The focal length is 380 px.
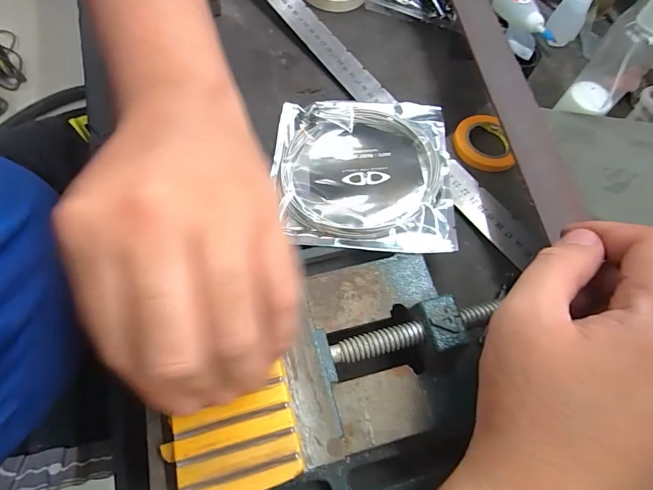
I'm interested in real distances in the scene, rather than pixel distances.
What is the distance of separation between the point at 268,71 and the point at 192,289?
322mm

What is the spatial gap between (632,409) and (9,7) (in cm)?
230.1

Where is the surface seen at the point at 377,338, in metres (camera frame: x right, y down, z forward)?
(0.030, 0.054, 0.217)

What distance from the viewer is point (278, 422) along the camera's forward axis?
0.177 m

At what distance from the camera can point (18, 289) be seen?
0.992ft

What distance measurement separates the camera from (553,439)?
0.146m

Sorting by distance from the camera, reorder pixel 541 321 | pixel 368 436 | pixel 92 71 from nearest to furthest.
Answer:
1. pixel 541 321
2. pixel 368 436
3. pixel 92 71

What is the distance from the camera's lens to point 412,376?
221 millimetres

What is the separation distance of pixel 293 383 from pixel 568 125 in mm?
334

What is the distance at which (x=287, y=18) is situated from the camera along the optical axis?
396 millimetres

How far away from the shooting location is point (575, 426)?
0.144 metres

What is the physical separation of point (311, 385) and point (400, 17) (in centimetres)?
40.0

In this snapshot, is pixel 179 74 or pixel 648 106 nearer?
pixel 179 74

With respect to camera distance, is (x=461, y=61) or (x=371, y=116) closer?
(x=371, y=116)

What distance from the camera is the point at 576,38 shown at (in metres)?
0.422

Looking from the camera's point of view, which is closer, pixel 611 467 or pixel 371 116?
pixel 611 467

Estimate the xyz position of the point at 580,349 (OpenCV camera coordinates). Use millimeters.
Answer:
(102, 42, 151)

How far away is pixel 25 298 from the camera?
0.306m

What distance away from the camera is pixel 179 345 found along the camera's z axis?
0.126 meters

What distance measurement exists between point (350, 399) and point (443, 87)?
318mm

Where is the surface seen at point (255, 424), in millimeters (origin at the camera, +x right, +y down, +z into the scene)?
(-33, 84, 176)

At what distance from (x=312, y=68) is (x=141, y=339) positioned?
1.096 feet

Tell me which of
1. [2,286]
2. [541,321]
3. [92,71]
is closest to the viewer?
[541,321]
